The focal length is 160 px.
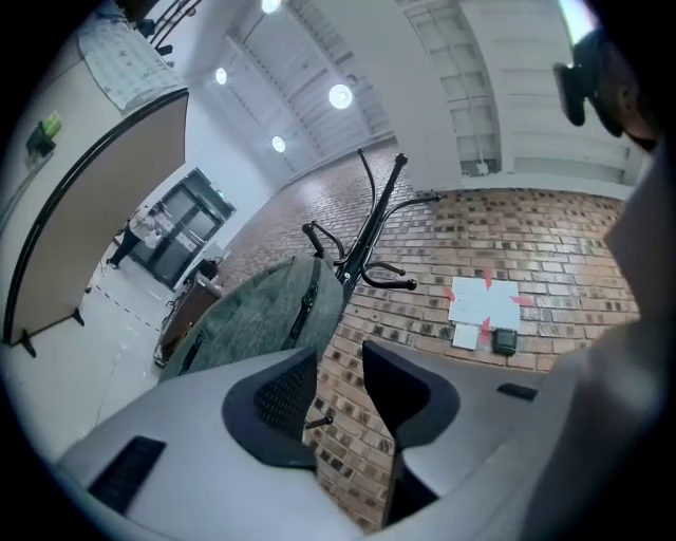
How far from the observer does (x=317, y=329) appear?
0.483 ft

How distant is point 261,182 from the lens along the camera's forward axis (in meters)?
4.212

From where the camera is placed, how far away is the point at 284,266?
159 mm

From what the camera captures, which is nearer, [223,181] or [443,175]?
[443,175]

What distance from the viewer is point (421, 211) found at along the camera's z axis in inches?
39.59

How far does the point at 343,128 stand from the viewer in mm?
3199

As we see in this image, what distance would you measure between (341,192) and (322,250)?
74.23 inches

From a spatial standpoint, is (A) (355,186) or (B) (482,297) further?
(A) (355,186)

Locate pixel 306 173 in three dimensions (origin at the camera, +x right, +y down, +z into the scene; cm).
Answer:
(-96.9, -283.3, 436.5)

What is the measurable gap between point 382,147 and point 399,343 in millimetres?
3281

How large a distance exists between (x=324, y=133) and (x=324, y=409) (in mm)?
5088

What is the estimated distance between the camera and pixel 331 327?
0.162 m

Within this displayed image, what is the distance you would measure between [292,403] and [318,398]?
0.750m

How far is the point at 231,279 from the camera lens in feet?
6.716

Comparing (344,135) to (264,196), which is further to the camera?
(264,196)

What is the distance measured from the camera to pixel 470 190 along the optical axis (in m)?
0.882

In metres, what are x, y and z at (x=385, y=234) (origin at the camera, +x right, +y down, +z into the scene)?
(0.318, -0.228, 1.058)

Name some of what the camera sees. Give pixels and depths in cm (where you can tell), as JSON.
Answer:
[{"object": "small black peg", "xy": [318, 423]}, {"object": "bag", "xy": [259, 317], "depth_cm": 12.2}]
